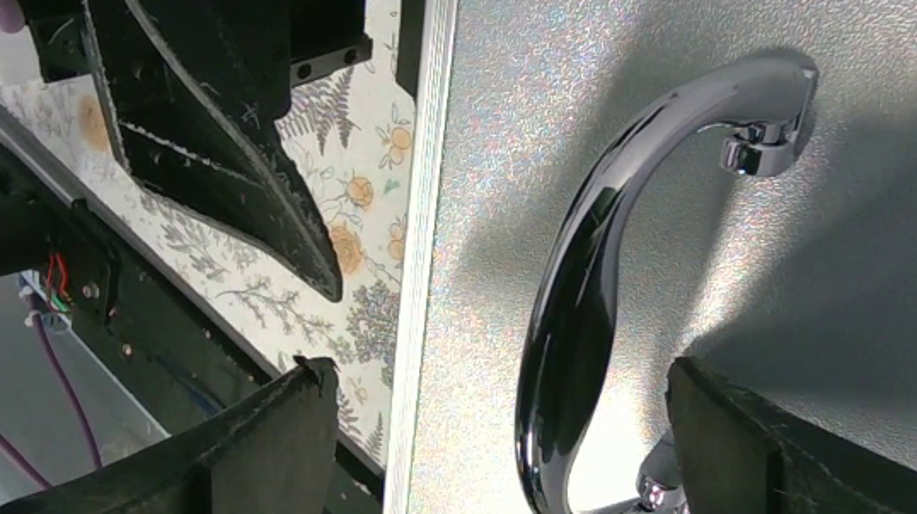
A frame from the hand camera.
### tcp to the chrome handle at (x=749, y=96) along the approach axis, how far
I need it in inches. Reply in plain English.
Moving straight along its axis, the tool tip reaches the level of the chrome handle at (x=749, y=96) after 0.6 inches.

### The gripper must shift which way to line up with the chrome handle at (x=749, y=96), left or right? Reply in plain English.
The lateral correction needed for the chrome handle at (x=749, y=96) is to the right.

